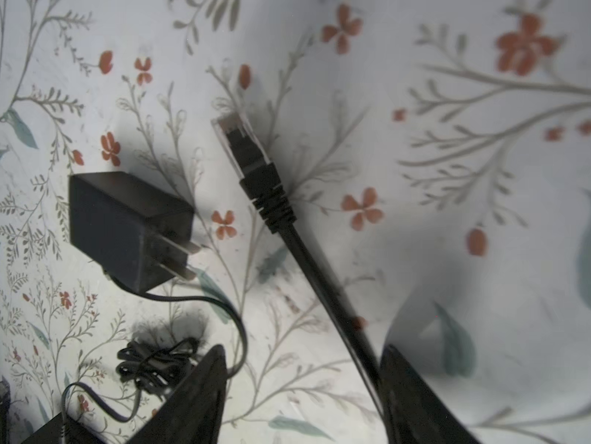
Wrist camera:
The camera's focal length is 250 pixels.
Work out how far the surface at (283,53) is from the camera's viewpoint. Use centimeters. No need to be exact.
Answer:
9
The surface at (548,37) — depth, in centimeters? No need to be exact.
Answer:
6
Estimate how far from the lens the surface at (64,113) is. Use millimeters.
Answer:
146
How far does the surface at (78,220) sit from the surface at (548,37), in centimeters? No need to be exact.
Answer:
18
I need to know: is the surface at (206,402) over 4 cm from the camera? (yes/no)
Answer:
Yes
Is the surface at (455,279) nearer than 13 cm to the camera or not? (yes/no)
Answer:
Yes
